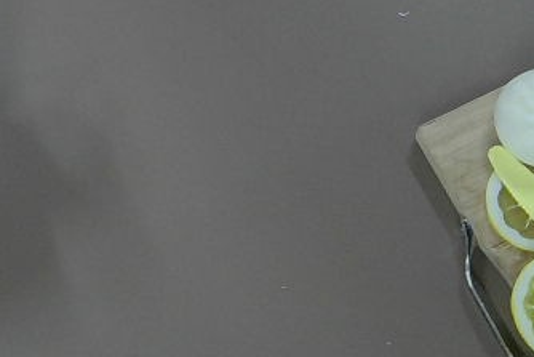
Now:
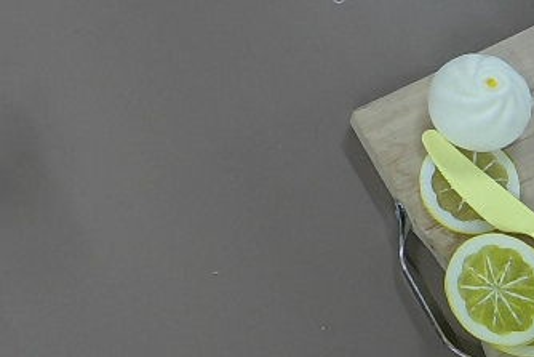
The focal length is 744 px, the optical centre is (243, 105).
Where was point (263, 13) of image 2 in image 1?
[327, 27]
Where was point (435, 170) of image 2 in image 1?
[502, 187]
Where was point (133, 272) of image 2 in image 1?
[204, 285]
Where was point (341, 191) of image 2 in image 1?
[406, 206]
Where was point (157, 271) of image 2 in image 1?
[227, 284]
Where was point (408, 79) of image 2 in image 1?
[474, 92]
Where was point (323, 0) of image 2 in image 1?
[387, 13]
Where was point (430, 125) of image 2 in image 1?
[497, 141]
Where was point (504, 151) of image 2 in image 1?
out of view
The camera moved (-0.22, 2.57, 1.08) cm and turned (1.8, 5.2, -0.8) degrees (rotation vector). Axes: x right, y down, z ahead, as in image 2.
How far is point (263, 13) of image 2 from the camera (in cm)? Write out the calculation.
Same point in image 1: (327, 27)
Lens distortion: small
Corrected for the turn = (327, 27) rotated by (-1.8, -5.2, 0.8) degrees = (260, 52)
Shift in y = 52 − 13 = 39 px
Pixels from centre = 52 − 105 = -53 px
Depth = (focal length × move down − pixels from centre × move ahead) ÷ shift = (744 × 2.57 − (-53) × 1.08) ÷ 39 = (1912.08 − (-57.24)) ÷ 39 = 1969.32 ÷ 39 = 50.5 cm
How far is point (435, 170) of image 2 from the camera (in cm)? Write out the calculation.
Same point in image 1: (502, 187)
Lens distortion: small
Corrected for the turn = (502, 187) rotated by (-1.8, -5.2, 0.8) degrees = (428, 211)
Shift in y = 211 − 170 = 41 px
Pixels from centre = 211 − 105 = 106 px
Depth = (focal length × move down − pixels from centre × move ahead) ÷ shift = (744 × 2.57 − 106 × 1.08) ÷ 41 = (1912.08 − 114.48) ÷ 41 = 1797.6 ÷ 41 = 43.8 cm
